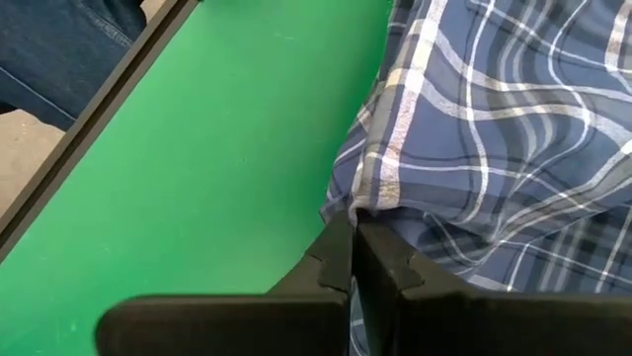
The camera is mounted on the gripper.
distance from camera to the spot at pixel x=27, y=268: 0.23 m
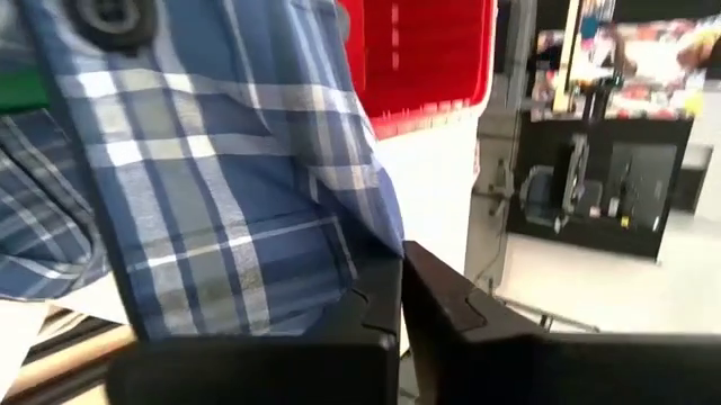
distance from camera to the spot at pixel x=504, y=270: 4.41 m
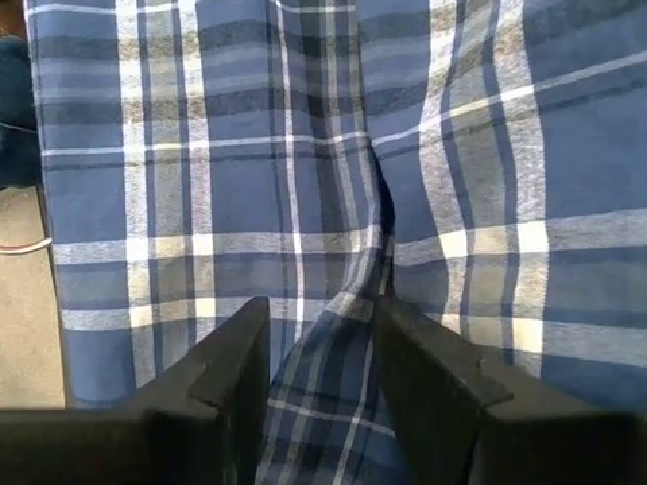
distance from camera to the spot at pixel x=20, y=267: 1.03 m
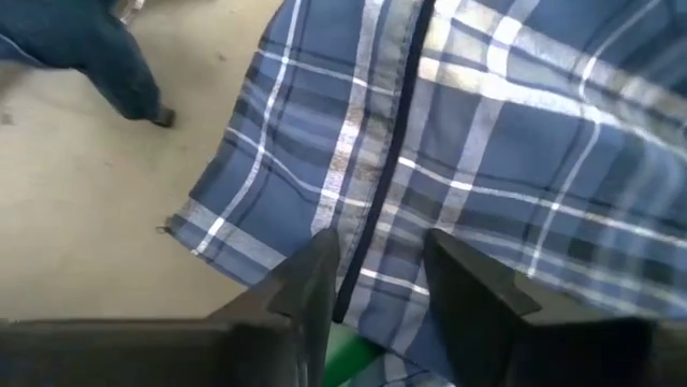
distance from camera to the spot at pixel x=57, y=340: 0.03 m
